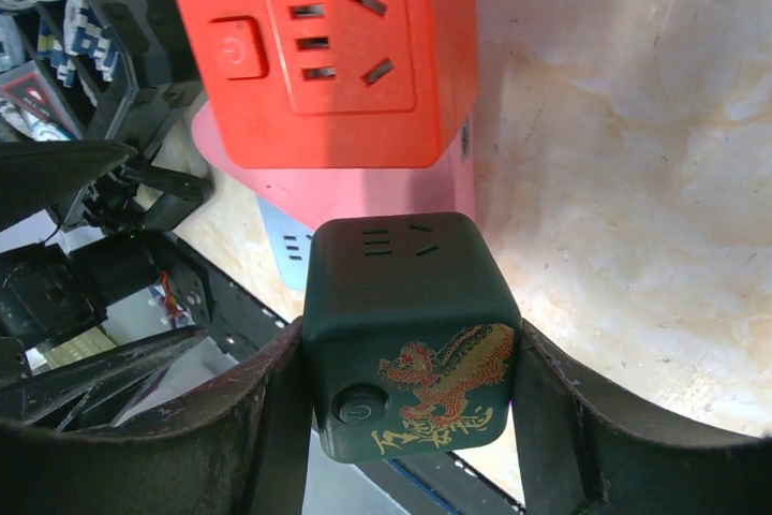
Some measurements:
Determine the physical width of the dark green plug cube at [410, 326]. No need to be exact.
Answer: 2 inches
which of the dark green plug cube at [410, 326] and the pink power strip at [318, 195] does the camera see from farther away
Answer: The pink power strip
From the camera, how far is the light blue power strip at [290, 235]? No need to be exact.
Answer: 10 inches
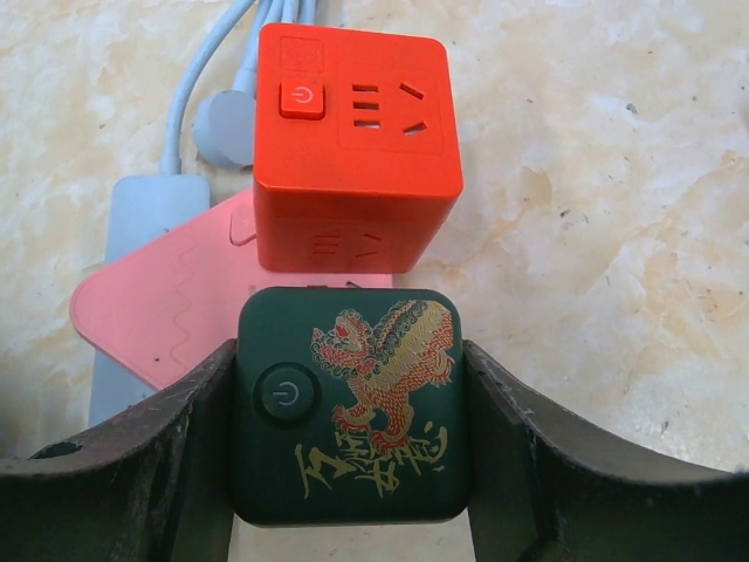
Determine the physical width of the orange-red cube socket at [357, 170]. No need to be exact.
Answer: 2 inches
which of the green socket cube at [350, 439] and the orange-red cube socket at [357, 170] does the camera see from farther away
Answer: The orange-red cube socket
